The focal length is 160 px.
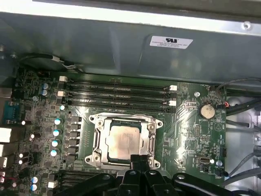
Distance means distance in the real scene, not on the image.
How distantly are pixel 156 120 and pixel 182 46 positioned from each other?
0.122m

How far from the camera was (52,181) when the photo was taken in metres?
0.197

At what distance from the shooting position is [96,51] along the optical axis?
0.157 metres

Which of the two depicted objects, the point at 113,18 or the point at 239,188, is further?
the point at 239,188

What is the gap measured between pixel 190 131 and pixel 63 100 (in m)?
0.178

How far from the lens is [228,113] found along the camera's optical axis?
242mm

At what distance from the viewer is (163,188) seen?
0.089 metres

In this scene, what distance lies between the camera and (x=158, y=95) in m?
0.227

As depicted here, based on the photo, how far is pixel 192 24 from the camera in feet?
0.277

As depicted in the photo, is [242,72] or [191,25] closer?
[191,25]

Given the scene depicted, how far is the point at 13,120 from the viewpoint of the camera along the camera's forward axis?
0.217m

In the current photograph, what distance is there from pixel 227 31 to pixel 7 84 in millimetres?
240

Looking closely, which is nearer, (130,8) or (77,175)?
(130,8)

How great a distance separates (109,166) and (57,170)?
0.071 meters

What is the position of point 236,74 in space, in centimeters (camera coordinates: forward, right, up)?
(18.5, 12.3, 2.9)

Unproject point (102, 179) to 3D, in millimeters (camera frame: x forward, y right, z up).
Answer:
(105, -18, -52)

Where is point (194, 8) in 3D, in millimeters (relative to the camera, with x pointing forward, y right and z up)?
(84, 34, 48)

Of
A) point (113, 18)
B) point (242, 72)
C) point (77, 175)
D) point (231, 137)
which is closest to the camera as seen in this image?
point (113, 18)

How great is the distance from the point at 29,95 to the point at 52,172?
110 millimetres

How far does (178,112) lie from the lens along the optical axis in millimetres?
229

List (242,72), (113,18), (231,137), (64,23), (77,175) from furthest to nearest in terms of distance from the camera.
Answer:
(231,137), (77,175), (242,72), (64,23), (113,18)

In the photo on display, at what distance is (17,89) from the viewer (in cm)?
21.2

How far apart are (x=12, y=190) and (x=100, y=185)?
0.188m
